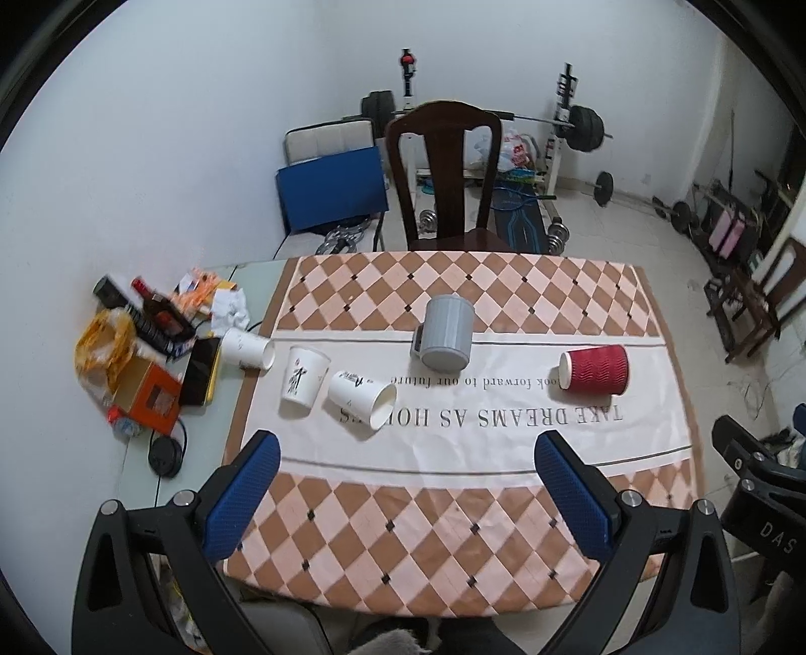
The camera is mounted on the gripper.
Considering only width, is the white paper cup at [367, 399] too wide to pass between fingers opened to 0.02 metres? Yes.
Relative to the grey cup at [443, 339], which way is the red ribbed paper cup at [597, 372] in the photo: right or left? Right.
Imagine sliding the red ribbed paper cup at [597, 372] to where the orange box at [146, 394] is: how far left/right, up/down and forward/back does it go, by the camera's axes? Left 0.75 metres, then down 0.05 metres, then back 0.00 metres.
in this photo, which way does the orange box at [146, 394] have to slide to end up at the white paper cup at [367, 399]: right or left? Right.
